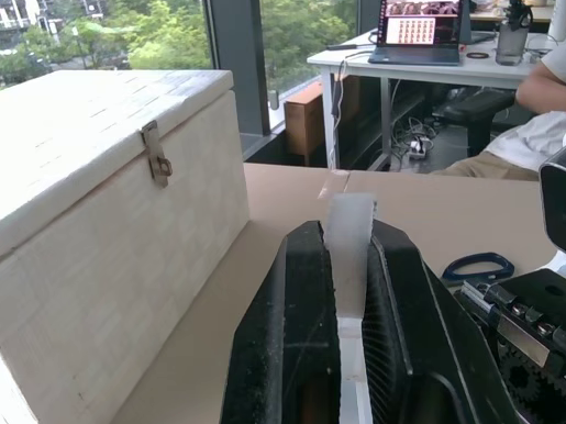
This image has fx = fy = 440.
What distance is pixel [18, 221] from the camera at in cm?

Approx. 22.0 cm

What's the z-distance of pixel [33, 222] from the camera in cm?

Approx. 22.6 cm

From where this photo was taken, how far away is pixel [107, 319] in cm?

Approx. 29.1 cm

Next, the distance between pixel [174, 281] and pixel [486, 158]. I need it in cm.

Approx. 87.7 cm

Depth of pixel [174, 281] from the viewer in cm?

Approx. 36.9 cm

Which sits in front relative to the camera, pixel [486, 158] or pixel [478, 341]?

Pixel [478, 341]

what is distance of pixel [498, 160] to the camera
I need it in cm.

Approx. 99.2 cm

If you stretched a string from pixel [18, 221] straight to pixel [107, 319], how long would it be in cm?

Approx. 9.9 cm

